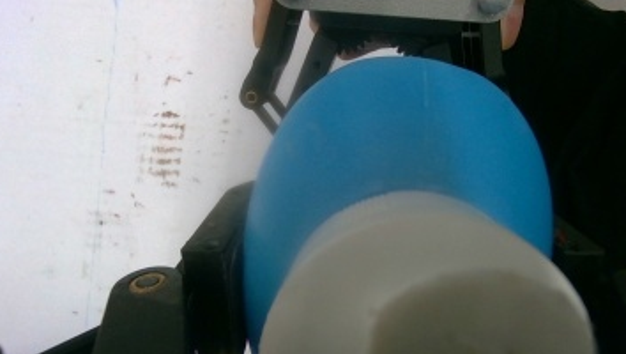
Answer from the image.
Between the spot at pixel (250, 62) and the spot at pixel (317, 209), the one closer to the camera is the spot at pixel (317, 209).
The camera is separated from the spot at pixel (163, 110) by 37.5 cm.
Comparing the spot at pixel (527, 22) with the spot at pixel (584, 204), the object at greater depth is the spot at pixel (527, 22).
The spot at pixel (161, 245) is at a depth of 37.9 cm.
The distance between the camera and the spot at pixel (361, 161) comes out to 7.0 cm.
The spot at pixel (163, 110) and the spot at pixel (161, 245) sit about 13.0 cm from each other.
